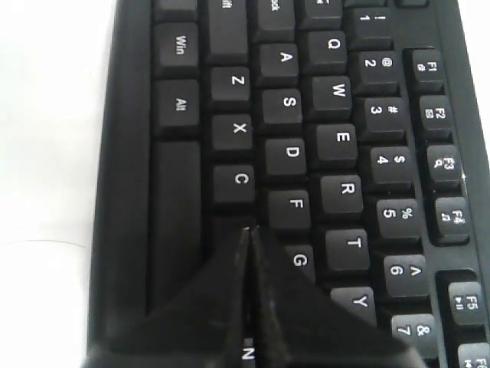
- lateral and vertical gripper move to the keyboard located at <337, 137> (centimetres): right 3.2 / up 3.6
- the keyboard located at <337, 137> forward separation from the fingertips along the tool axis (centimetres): 3.0
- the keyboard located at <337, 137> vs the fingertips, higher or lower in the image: higher
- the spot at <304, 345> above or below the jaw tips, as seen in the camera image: below
